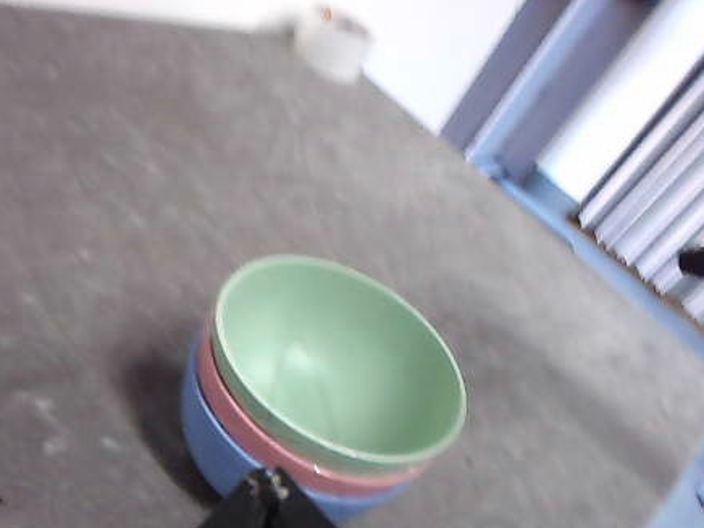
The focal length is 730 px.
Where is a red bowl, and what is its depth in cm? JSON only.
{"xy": [234, 414], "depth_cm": 35.9}
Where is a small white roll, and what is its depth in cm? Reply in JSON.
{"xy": [330, 44], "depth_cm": 105.3}
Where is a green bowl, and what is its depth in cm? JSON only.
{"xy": [338, 359], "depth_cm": 48.7}
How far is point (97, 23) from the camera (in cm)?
85.5
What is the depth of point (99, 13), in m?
0.874
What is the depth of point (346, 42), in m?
1.052
